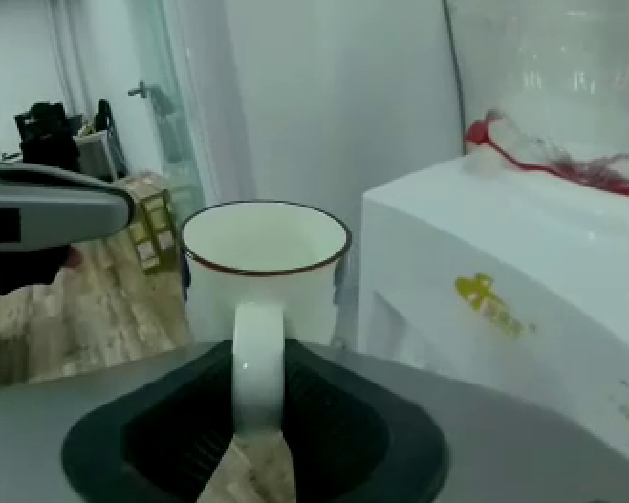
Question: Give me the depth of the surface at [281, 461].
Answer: 32.3 inches

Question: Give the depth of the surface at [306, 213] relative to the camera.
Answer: 5.4 inches

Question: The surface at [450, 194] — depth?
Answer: 9.0 inches

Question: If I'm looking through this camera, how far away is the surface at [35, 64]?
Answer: 74.3 inches

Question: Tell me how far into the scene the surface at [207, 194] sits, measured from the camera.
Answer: 20.1 inches

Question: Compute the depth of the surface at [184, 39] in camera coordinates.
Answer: 13.5 inches

